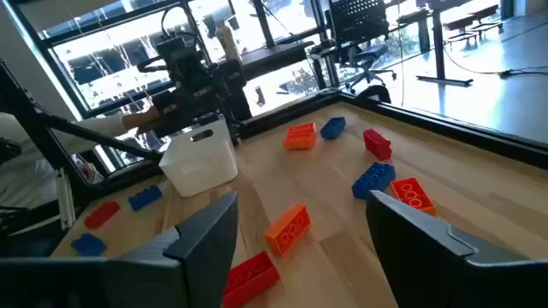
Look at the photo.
To grab the blue block at <375, 180>, should the operator jog the gripper to the right or left, as seen in the camera image?
Answer:
right
Suppose something hits the blue block at <375, 180> on the side next to the orange block at <286, 231>. Does the blue block at <375, 180> move right or left in the image?
Answer:
right
